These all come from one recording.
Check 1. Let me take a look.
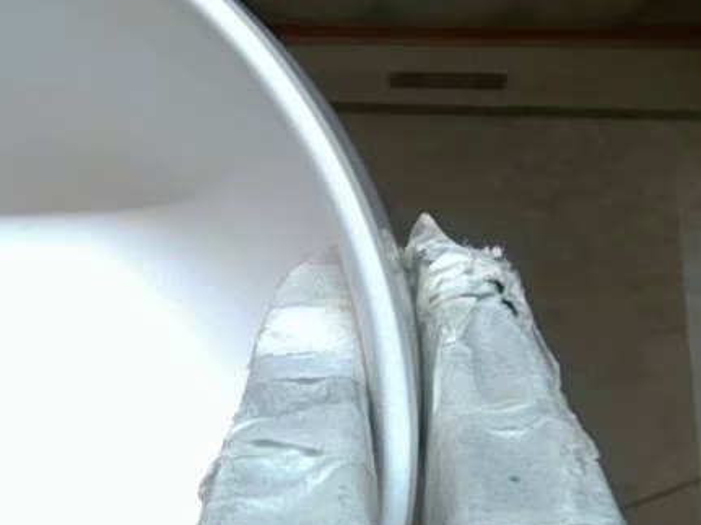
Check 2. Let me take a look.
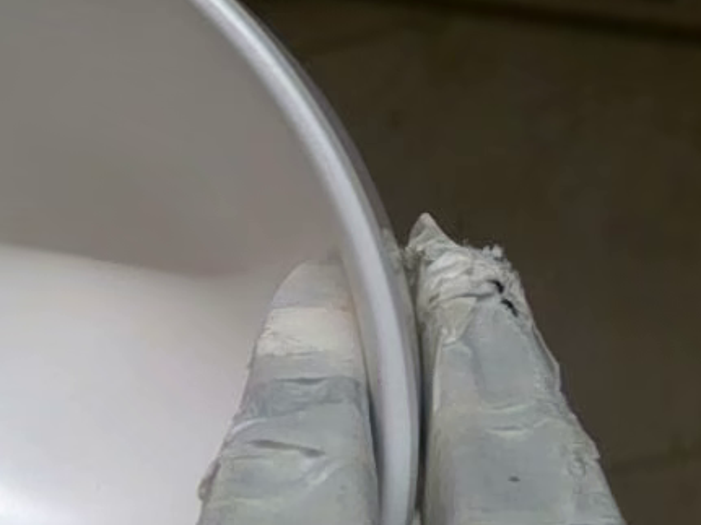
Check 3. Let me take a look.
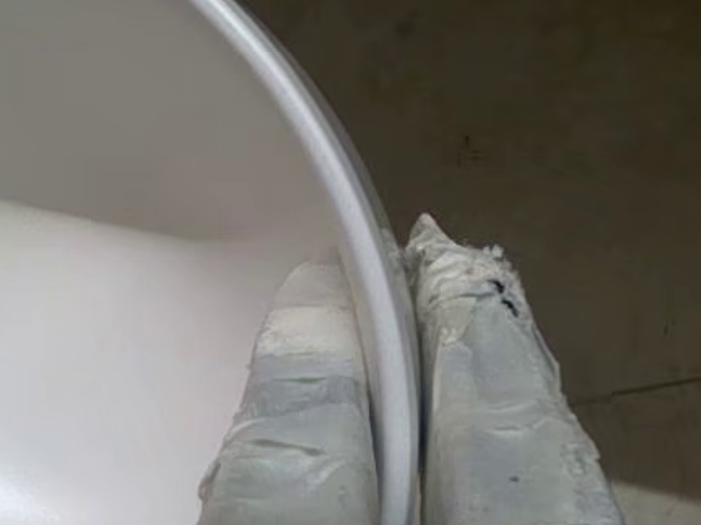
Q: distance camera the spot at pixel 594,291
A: 70.8 centimetres
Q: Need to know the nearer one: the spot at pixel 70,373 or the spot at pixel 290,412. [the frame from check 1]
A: the spot at pixel 290,412
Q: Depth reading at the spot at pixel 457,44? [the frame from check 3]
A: 72.7 centimetres
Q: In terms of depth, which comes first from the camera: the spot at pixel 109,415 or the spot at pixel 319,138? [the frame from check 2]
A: the spot at pixel 319,138
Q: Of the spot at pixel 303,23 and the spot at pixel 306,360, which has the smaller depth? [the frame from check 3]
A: the spot at pixel 306,360
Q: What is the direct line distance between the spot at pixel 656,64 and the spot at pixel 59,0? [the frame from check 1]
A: 55.5 centimetres
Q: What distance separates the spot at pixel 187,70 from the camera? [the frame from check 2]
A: 13.2 centimetres
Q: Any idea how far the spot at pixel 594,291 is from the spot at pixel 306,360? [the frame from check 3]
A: 62.9 centimetres
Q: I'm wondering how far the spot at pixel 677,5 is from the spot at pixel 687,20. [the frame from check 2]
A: 1.9 centimetres
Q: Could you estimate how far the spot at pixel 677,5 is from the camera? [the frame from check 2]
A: 66.1 centimetres
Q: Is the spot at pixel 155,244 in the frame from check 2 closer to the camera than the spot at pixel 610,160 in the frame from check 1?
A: yes
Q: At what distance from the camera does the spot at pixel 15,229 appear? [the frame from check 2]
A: 15.7 centimetres
